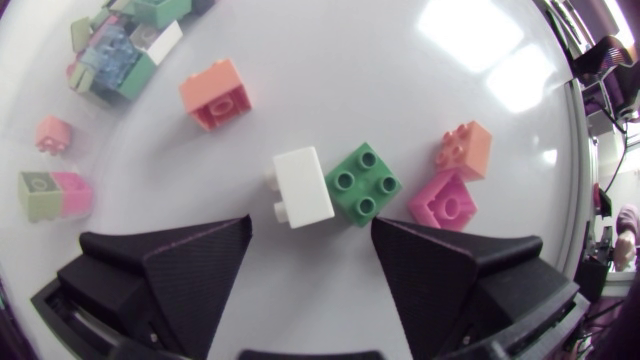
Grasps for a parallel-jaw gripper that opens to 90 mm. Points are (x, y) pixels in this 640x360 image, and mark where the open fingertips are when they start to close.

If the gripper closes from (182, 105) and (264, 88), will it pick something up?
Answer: Yes

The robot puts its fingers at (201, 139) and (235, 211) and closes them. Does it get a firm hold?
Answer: No

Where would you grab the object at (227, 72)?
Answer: [[181, 120], [265, 89]]

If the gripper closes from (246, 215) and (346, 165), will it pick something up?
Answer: Yes

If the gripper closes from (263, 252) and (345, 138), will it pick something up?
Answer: Yes

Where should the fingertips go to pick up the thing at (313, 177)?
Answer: [[253, 202], [338, 179]]

